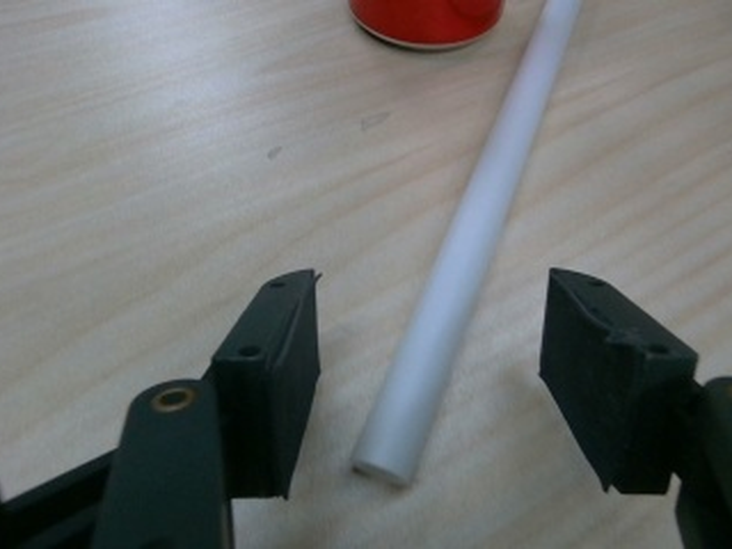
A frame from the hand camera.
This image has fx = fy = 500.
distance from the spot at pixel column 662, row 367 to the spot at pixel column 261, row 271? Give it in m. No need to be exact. approx. 0.09 m
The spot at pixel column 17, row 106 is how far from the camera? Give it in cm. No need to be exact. approx. 16 cm
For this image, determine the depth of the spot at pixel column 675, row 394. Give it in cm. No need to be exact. approx. 7 cm
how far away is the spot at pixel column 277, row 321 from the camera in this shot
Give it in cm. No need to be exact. approx. 8 cm
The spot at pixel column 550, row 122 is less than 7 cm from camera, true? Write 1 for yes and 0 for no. 0
